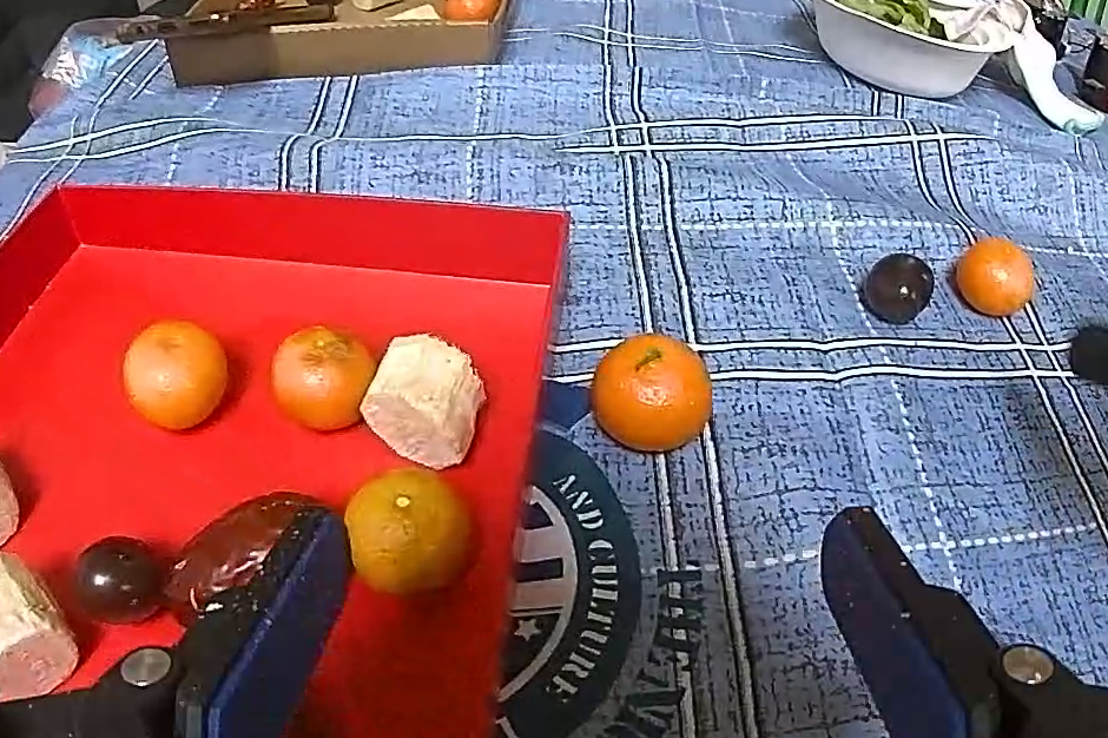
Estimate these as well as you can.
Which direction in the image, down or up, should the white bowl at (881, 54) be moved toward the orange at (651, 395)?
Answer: Down.
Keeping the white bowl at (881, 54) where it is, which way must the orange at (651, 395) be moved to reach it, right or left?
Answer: Right.
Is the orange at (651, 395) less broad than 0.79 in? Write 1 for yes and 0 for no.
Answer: 0
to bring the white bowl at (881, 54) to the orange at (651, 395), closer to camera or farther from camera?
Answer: Closer.
